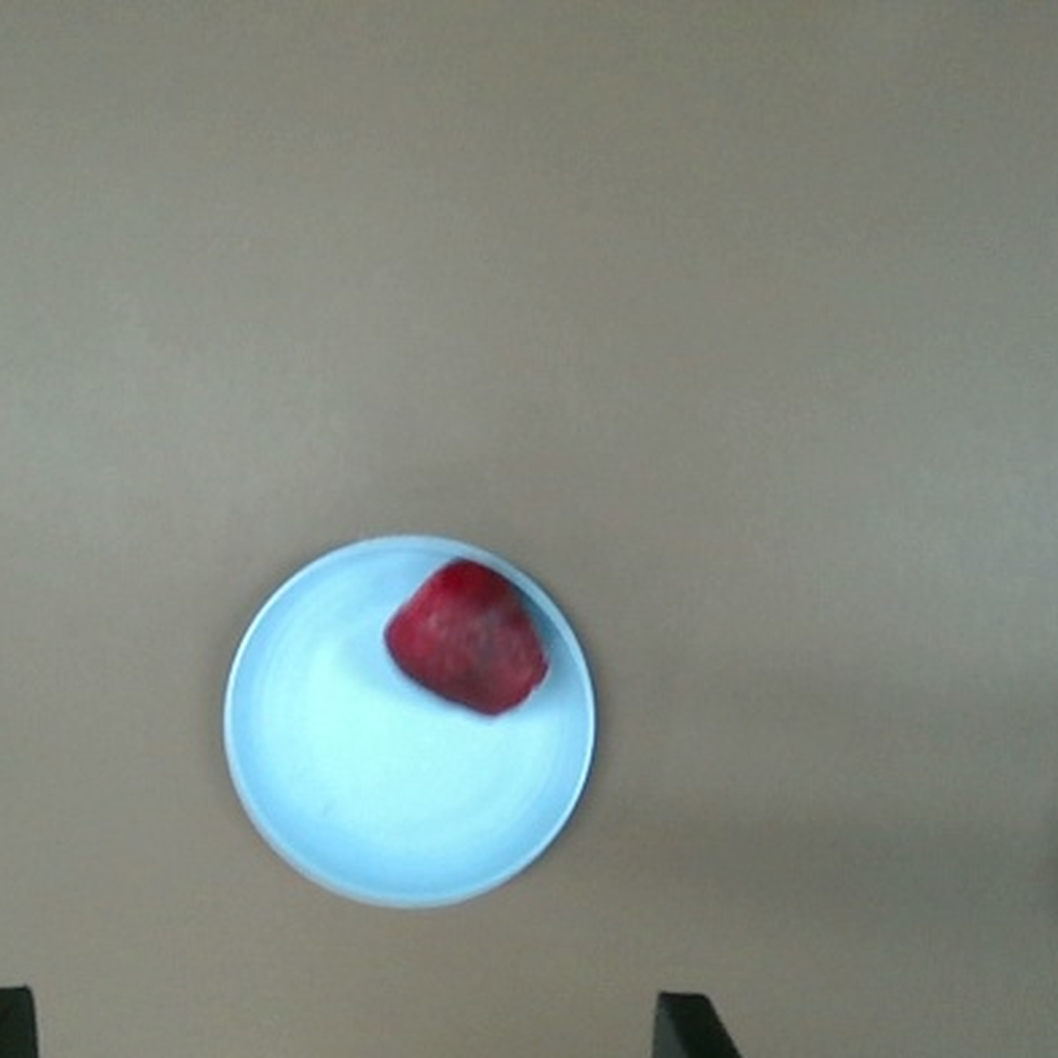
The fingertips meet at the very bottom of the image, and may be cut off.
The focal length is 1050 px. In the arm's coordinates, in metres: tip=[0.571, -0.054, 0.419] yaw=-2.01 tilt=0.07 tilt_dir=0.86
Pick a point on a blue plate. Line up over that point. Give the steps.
Blue plate: pixel (406, 797)
Spot straight below the gripper: (447, 719)
Gap right in the image ≈ -0.024 m
Gap up in the image ≈ -0.043 m
Image right, in the arm's axes = (cos(yaw), sin(yaw)) = (cos(-2.01), sin(-2.01)) = (-0.425, -0.905)
Image up, in the arm's axes = (-sin(yaw), cos(yaw)) = (0.905, -0.425)
Move = gap right * image right + gap up * image up = -0.024 * (-0.425, -0.905) + (-0.043) * (0.905, -0.425) = (-0.029, 0.040) m
New position = tip + move = (0.571, -0.054) + (-0.029, 0.040) = (0.542, -0.014) m
Distance to move = sqrt((-0.029)^2 + 0.040^2) = 0.049 m
Already lined up (within 0.02 m)? 0.049 >= 0.02, so no
